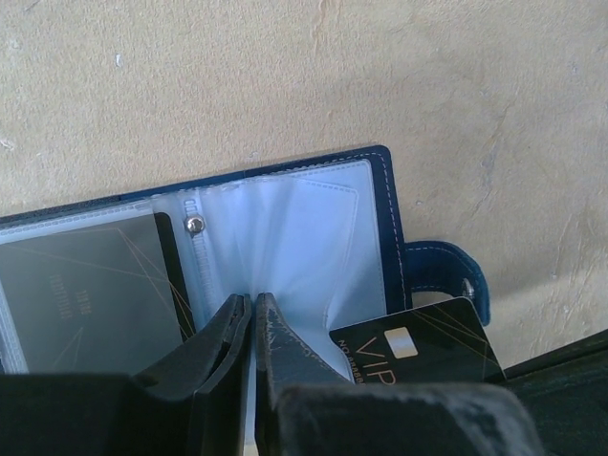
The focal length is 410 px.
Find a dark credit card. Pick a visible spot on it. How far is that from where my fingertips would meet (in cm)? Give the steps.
Where the fingertips would meet: at (253, 303), depth ≈ 14.8 cm
Dark credit card: at (422, 344), depth ≈ 13.6 cm
Forward = object depth - fingertip depth = 13.6 - 14.8 = -1.2 cm
Right of the fingertips ≈ 5.7 cm
Down from the fingertips ≈ 1.2 cm
Total distance = √(forward² + right² + down²) = √((-1.2)² + 5.7² + 1.2²) = 5.9 cm
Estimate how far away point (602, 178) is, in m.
0.188
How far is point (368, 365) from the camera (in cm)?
14.1
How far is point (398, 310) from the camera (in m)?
0.161
